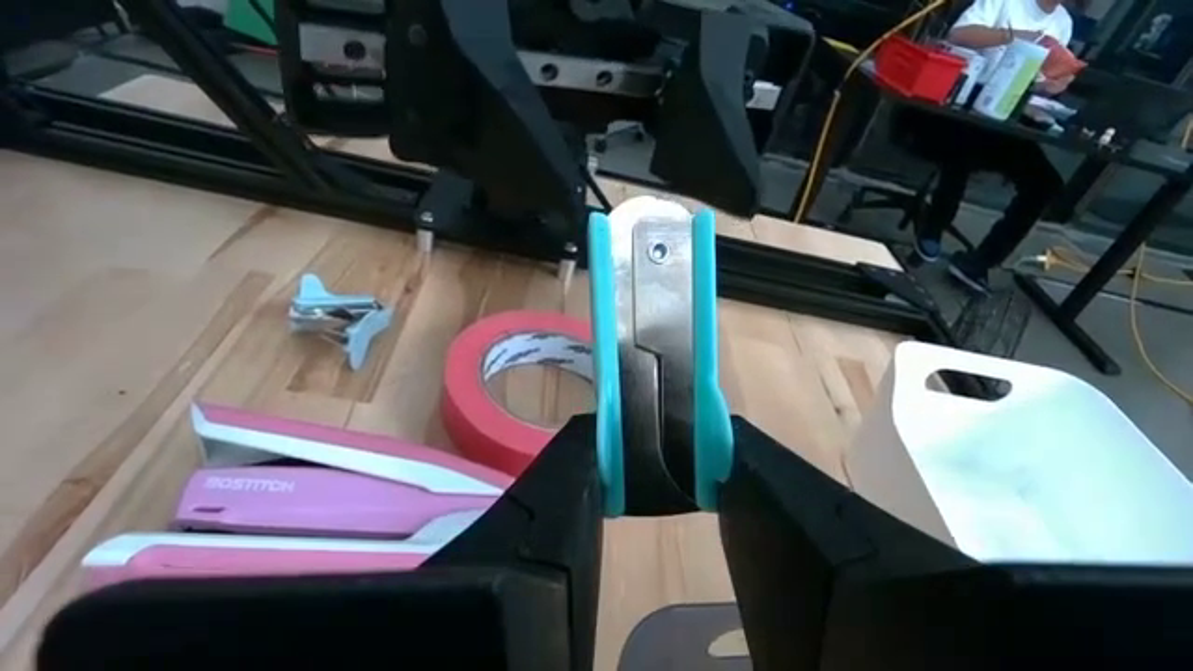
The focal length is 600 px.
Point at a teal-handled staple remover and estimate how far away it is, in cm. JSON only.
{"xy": [664, 435], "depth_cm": 10.5}
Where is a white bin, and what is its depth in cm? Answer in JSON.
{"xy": [1026, 474], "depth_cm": 37.7}
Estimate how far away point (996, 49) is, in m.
1.880
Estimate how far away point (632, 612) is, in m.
0.267
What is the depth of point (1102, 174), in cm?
341.1
